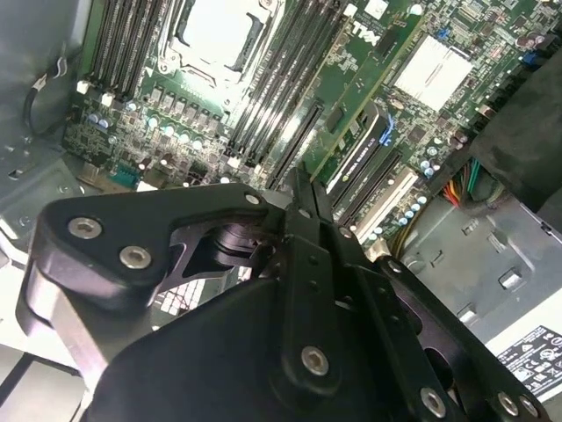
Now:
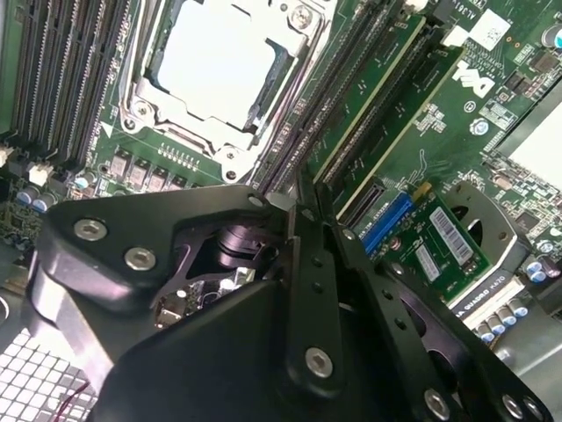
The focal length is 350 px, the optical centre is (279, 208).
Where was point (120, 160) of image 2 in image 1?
[157, 91]
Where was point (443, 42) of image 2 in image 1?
[344, 13]
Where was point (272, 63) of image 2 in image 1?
[250, 27]
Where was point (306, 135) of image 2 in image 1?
[273, 74]
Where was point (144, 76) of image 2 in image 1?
[174, 35]
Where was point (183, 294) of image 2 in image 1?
hidden
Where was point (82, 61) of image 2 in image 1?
[137, 28]
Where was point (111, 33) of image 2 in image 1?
[155, 10]
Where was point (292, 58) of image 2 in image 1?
[262, 24]
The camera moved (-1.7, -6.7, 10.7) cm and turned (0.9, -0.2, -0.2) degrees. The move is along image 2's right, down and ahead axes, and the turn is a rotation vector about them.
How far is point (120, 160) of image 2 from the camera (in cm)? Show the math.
Match in image 1: (157, 91)
Lens distortion: small
Corrected for the turn = (157, 91) rotated by (-0.9, 0.2, 0.2) degrees = (159, 97)
Disparity in y = 97 - 160 = -63 px
Pixels from centre = 97 - 208 = -111 px
Depth = (focal length · move down - pixels from centre · move ahead) / disparity = (350 · (-6.7) - (-111) · 10.7) / (-63) = (-2345 - (-1187.7)) / (-63) = -1157.3 / (-63) = 18.4 cm
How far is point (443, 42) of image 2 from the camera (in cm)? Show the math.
Match in image 1: (344, 13)
Lens distortion: small
Corrected for the turn = (344, 13) rotated by (-0.9, 0.2, 0.2) degrees = (345, 20)
Disparity in x = 345 - 443 = -98 px
Pixels from centre = 345 - 279 = 66 px
Depth = (focal length · move right - pixels from centre · move ahead) / disparity = (350 · (-1.7) - 66 · 10.7) / (-98) = (-595 - 706.2) / (-98) = -1301.2 / (-98) = 13.3 cm
